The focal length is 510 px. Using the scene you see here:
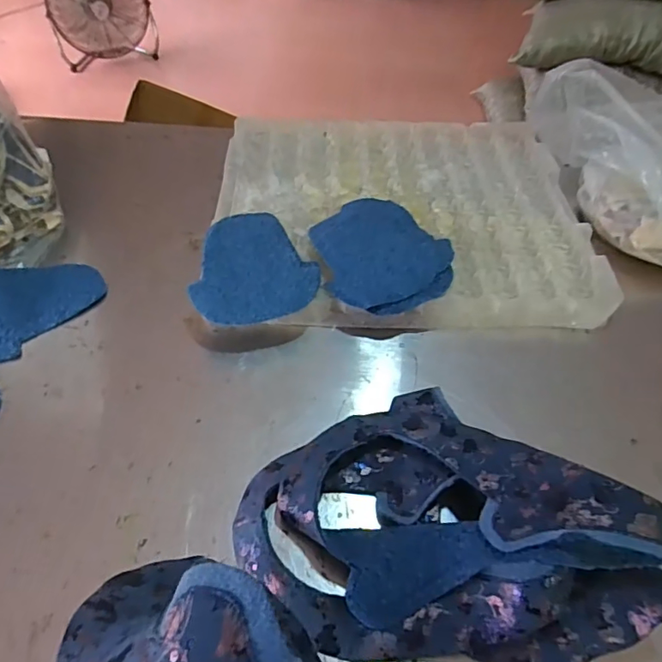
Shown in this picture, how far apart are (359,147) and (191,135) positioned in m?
0.27

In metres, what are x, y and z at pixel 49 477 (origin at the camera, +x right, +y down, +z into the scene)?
(-0.237, 0.123, 0.428)

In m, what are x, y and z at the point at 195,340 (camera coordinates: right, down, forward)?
(-0.140, 0.010, 0.526)

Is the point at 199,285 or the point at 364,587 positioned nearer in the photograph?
the point at 364,587

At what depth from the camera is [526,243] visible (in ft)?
2.04

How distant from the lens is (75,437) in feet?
1.48

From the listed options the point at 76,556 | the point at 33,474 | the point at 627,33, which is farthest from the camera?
the point at 627,33

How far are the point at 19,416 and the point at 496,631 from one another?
43.2 cm

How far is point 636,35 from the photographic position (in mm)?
2146

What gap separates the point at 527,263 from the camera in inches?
24.03

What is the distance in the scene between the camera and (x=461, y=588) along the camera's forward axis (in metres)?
0.35

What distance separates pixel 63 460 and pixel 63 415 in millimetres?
46

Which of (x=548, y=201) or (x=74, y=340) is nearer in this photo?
(x=74, y=340)

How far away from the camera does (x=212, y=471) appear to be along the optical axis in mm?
434

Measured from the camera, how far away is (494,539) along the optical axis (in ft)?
1.16

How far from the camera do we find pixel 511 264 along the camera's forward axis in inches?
22.77

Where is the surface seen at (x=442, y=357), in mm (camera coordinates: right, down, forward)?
(115, 27, 520)

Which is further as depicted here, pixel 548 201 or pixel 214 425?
pixel 548 201

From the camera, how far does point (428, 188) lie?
2.214 ft

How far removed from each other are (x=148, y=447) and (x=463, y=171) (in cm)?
55.3

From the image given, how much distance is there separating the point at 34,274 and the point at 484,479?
0.51 m

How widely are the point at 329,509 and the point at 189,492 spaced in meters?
0.12

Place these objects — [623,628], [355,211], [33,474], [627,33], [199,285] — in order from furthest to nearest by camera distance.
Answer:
[627,33]
[355,211]
[199,285]
[33,474]
[623,628]
